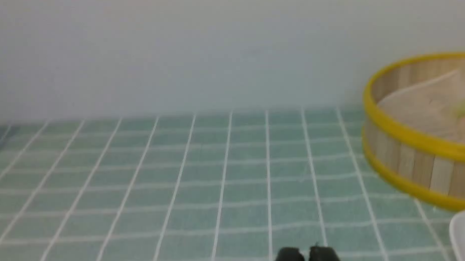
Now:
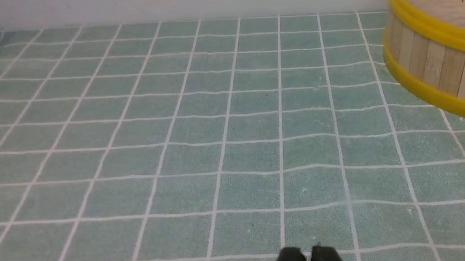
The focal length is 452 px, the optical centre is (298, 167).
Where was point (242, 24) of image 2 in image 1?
[234, 118]
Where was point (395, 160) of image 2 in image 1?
[375, 247]
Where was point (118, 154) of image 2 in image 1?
[117, 242]
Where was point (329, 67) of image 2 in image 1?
[314, 159]
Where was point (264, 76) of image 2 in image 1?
[254, 168]
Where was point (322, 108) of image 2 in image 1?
[308, 198]
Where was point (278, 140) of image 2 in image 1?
[267, 228]
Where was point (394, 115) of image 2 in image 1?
[374, 205]
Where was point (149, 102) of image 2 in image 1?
[148, 193]
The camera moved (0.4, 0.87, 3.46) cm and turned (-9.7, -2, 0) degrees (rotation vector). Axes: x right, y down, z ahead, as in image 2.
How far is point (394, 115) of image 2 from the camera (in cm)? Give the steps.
Same point in image 1: (374, 205)
Lens distortion: small
Without the rotation = (374, 205) rotated by (9.7, 2, 0) degrees = (390, 128)
Shift in y = 128 − 115 = 13 px
Pixels from centre = 128 − 167 = -39 px
Depth = (focal length × move down − pixels from centre × move ahead) ÷ shift = (452 × 0.87 − (-39) × 3.46) ÷ 13 = (393.24 − (-134.94)) ÷ 13 = 528.18 ÷ 13 = 40.6 cm
